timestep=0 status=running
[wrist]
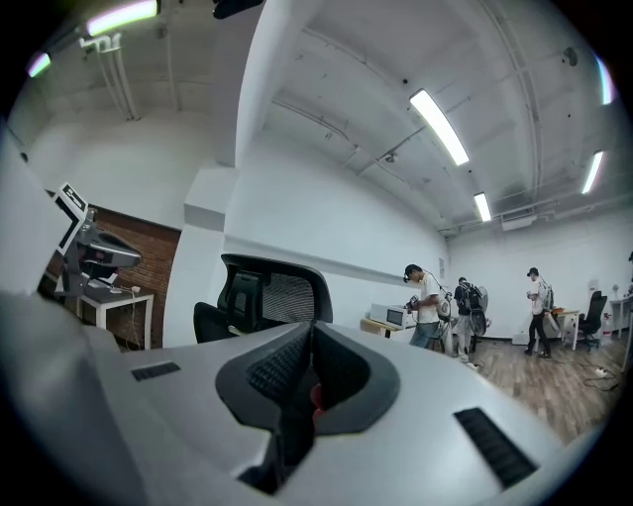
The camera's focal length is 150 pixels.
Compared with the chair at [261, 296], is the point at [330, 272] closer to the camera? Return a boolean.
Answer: False
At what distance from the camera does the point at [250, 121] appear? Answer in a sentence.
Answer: In this image, the depth of the point at [250, 121] is roughly 1.13m.
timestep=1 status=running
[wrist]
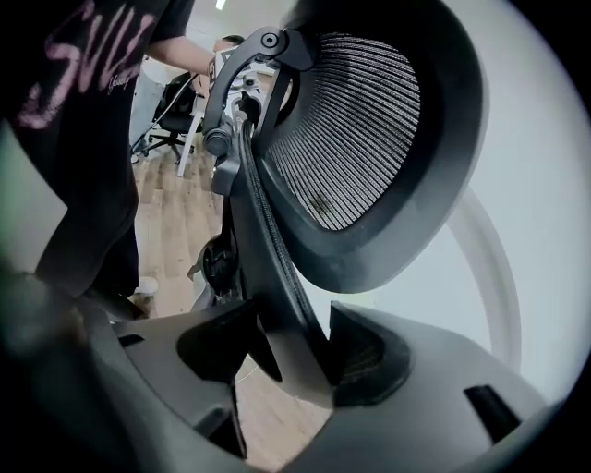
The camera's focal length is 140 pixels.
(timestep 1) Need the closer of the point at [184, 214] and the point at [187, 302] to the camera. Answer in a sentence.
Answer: In the comparison between the point at [184, 214] and the point at [187, 302], the closer to the camera is the point at [187, 302].
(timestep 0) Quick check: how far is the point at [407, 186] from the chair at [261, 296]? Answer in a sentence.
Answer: The distance from the point at [407, 186] to the chair at [261, 296] is 3.29m.
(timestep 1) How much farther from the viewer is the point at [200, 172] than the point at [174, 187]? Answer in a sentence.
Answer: From the camera, the point at [200, 172] is more distant than the point at [174, 187] by 0.34m.
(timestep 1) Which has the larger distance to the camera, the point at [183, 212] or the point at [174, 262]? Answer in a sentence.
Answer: Of the point at [183, 212] and the point at [174, 262], the one with the larger depth is the point at [183, 212].
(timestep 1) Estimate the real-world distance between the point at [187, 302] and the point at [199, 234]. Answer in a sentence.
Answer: The 3D distance between the point at [187, 302] and the point at [199, 234] comes to 0.56m.
